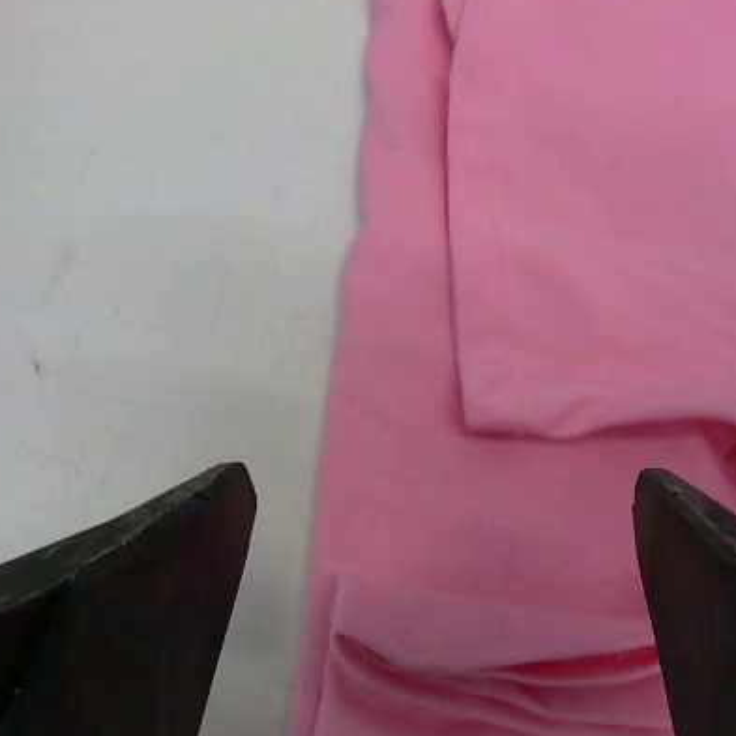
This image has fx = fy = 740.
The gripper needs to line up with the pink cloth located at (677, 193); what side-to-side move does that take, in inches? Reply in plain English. For the fingers to line up with the pink cloth located at (677, 193), the hand should shift 3.2 inches right.
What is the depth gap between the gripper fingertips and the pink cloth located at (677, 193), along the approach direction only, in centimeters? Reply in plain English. Along the tool axis, the pink cloth located at (677, 193) sits beyond the tool tip by 14.5 centimeters.
